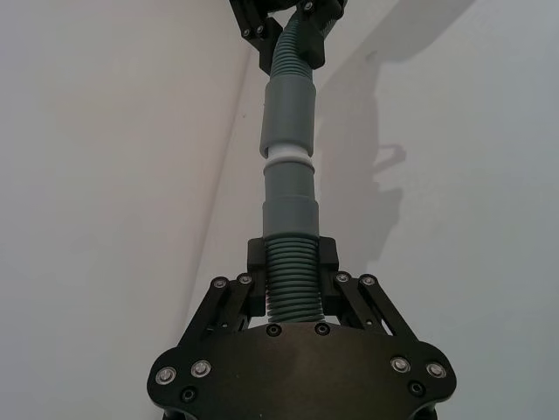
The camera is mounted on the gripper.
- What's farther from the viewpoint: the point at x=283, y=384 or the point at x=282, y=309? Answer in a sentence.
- Comparing the point at x=282, y=309 and the point at x=283, y=384, the more distant object is the point at x=282, y=309.
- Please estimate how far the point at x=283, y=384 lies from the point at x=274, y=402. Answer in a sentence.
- The straight-line distance between the point at x=283, y=384 and the point at x=274, y=402 is 6 mm.
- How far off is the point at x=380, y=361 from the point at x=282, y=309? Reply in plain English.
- Straight-line distance, the point at x=282, y=309 to the point at x=380, y=361: 56 mm.
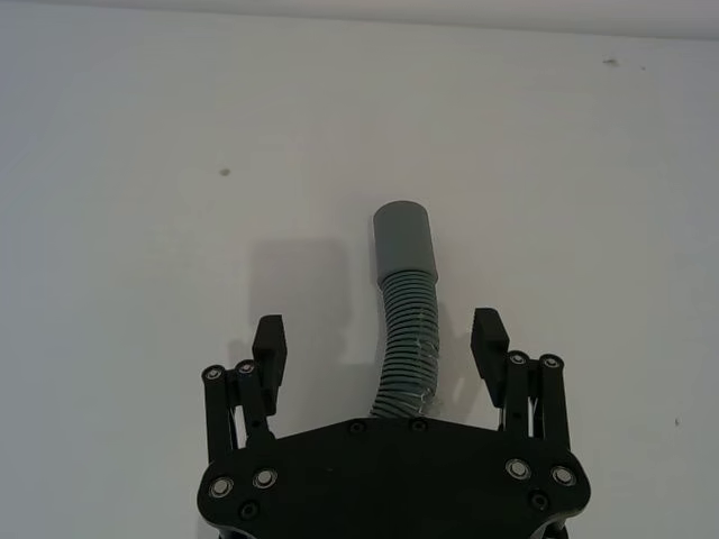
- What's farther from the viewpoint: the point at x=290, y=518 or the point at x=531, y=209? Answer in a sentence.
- Comparing the point at x=531, y=209 and the point at x=290, y=518, the more distant object is the point at x=531, y=209.
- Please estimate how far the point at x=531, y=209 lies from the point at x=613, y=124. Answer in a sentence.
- The straight-line distance between the point at x=531, y=209 and the point at x=613, y=124 is 81 mm.
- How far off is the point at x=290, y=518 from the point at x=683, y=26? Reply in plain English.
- Straight-line distance, the point at x=683, y=26 to the point at x=290, y=518: 369 mm.
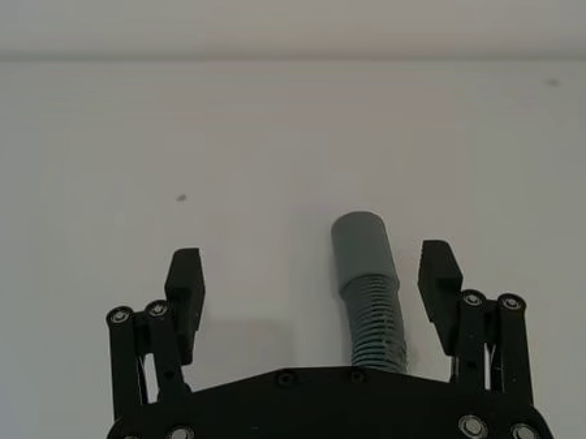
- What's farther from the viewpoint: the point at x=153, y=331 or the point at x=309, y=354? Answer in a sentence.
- Comparing the point at x=309, y=354 and the point at x=153, y=331, the more distant object is the point at x=309, y=354.
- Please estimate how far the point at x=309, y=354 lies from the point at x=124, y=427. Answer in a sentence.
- The straight-line distance between the point at x=309, y=354 and the point at x=124, y=427 is 126 mm.
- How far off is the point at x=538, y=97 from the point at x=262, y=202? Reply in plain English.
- Straight-line distance, the point at x=262, y=202 to the point at x=538, y=97: 194 mm.
